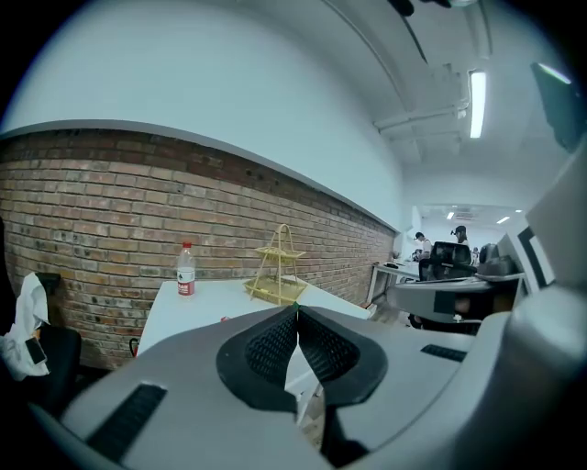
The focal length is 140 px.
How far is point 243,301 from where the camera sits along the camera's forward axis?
0.522m

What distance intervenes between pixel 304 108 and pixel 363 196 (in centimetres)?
95.0

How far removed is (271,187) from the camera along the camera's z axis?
82.1 cm

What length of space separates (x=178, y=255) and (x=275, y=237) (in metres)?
0.547

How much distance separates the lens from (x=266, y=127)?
619 mm

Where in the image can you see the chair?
(62, 358)

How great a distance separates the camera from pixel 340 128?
0.993m

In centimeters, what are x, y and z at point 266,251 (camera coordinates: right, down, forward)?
(-11.9, 5.6, 56.6)

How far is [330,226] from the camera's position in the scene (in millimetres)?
1202

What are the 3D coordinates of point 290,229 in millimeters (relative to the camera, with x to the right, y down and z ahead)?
(-33, -52, 939)

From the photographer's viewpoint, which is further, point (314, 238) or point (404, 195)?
point (404, 195)

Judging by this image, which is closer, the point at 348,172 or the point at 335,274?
the point at 348,172

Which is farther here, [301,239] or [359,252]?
[359,252]

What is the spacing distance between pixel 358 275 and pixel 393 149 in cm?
240.5

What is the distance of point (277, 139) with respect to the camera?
2.193 ft

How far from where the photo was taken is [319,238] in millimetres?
1126

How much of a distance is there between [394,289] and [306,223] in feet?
3.014

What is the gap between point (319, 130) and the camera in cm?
84.7
